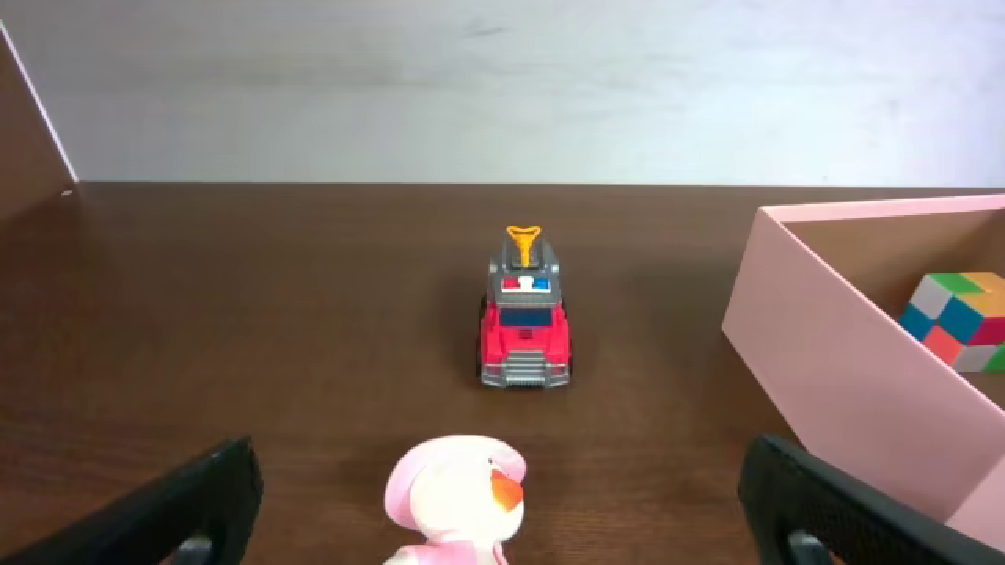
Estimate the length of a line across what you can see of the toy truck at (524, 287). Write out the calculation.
Real span ≈ 10.8 cm
Edge pixels: (524, 228), (524, 386)
Span in pixels = 386 - 228 = 158 px
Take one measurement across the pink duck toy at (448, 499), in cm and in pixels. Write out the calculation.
Real span ≈ 6.8 cm
Edge pixels: (385, 499), (522, 499)
Span in pixels = 522 - 385 = 137 px
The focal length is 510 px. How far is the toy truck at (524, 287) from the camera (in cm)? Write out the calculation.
Distance from the camera = focal length · real span / span in pixels = 510 · 10.8 / 158 = 34.9 cm
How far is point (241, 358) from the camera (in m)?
0.369
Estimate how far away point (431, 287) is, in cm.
44.2
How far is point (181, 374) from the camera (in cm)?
35.6
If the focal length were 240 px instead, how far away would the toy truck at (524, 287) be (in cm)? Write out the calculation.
Distance from the camera = focal length · real span / span in pixels = 240 · 10.8 / 158 = 16.4 cm
